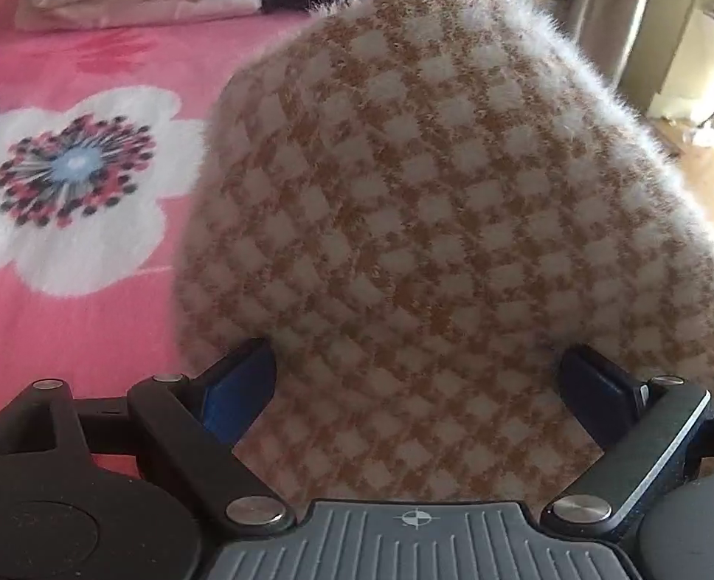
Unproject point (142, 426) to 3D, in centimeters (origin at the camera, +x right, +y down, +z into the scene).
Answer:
(-3.7, 2.4, 8.9)

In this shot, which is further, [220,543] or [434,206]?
[434,206]

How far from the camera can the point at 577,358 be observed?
4.77 inches

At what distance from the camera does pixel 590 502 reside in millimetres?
65

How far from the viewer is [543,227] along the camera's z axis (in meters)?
0.120

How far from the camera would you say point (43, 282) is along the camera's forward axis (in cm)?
27.5

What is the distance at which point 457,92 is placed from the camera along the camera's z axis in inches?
4.52

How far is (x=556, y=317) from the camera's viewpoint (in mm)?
128

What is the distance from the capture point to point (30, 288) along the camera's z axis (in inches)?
10.63

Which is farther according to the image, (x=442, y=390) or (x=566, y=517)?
(x=442, y=390)

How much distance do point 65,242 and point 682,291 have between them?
310 millimetres

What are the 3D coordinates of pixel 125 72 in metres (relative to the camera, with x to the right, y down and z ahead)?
(-0.215, -0.190, 0.448)

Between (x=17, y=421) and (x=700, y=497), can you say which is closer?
(x=700, y=497)

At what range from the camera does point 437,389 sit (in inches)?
5.53

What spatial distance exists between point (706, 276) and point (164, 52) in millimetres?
512

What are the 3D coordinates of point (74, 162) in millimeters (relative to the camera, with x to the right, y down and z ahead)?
(-201, -83, 349)

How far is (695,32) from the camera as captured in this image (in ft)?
4.388

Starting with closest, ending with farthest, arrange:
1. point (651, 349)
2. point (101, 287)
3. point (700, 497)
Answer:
1. point (700, 497)
2. point (651, 349)
3. point (101, 287)

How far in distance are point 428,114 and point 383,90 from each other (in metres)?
0.012

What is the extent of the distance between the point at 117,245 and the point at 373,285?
0.727ft

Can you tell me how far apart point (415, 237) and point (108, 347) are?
19.1cm

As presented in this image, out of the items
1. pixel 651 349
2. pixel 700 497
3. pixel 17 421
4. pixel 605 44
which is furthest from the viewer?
pixel 605 44

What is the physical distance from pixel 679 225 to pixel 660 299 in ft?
0.060
